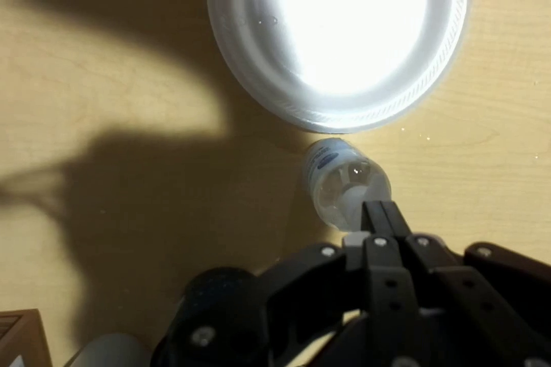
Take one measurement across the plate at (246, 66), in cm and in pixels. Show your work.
True size ≈ 19.6 cm
Opposite edges: (229, 67), (448, 67)
Size in pixels = 448 - 229 = 219 px
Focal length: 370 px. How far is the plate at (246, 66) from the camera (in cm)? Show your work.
Depth = focal length × true size / size in pixels = 370 × 19.6 / 219 = 33.1 cm
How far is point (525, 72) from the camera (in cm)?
36.6
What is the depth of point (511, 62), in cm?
36.1
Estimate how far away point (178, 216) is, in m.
0.357
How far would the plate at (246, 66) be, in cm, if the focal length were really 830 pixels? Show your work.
Depth = focal length × true size / size in pixels = 830 × 19.6 / 219 = 74.3 cm
